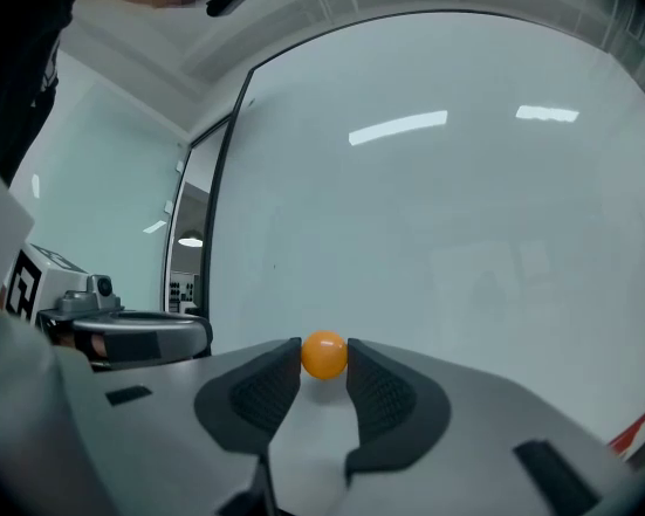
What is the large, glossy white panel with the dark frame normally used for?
Writing and drawing with erasable markers

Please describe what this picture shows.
A gripper with two dark fingers holds a small orange ball in front of a large, glossy white board that reflects the ceiling lights.

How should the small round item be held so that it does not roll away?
Gently but securely from both sides

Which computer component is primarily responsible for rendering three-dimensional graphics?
The graphics processing unit

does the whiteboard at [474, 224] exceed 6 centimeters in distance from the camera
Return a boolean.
True

